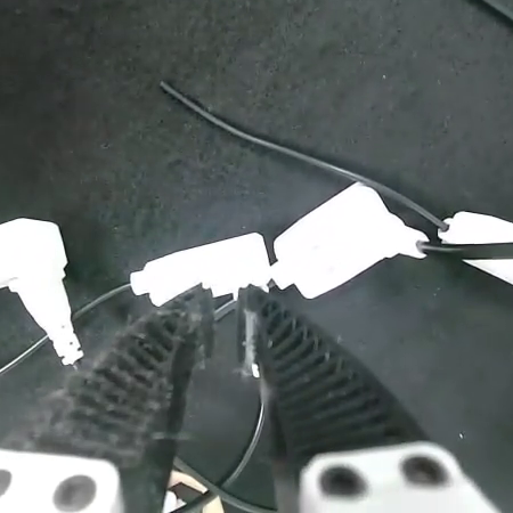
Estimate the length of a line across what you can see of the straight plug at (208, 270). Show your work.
Actual span ≈ 5.7 cm
Edges: (132, 287), (266, 258)
Span in pixels = √((266 - 132)² + (287 - 258)²) = 137 px
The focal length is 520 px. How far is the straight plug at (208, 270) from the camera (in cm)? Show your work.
Distance from the camera = focal length × actual span / span in pixels = 520 × 5.7 / 137 = 21.6 cm
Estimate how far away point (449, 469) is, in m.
0.076
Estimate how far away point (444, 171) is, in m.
0.227
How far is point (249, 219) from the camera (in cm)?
22.8
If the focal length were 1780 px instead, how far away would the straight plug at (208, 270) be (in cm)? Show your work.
Distance from the camera = focal length × actual span / span in pixels = 1780 × 5.7 / 137 = 74.1 cm
